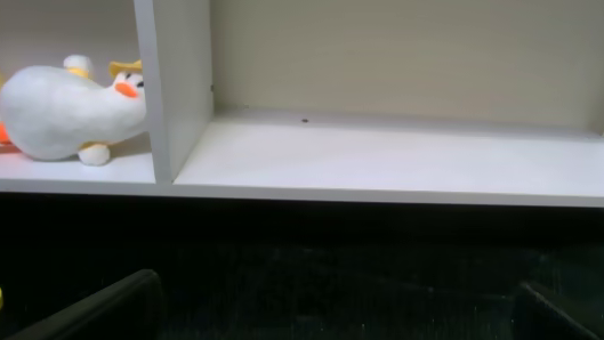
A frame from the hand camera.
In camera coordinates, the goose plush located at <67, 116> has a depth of 28.8 centimeters.
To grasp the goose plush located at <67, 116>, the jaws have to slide left.
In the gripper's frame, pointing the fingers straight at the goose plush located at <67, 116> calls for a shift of 21.6 centimeters to the left and 2.9 centimeters down.
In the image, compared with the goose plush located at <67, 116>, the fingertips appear lower.
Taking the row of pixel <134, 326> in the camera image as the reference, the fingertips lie above it.
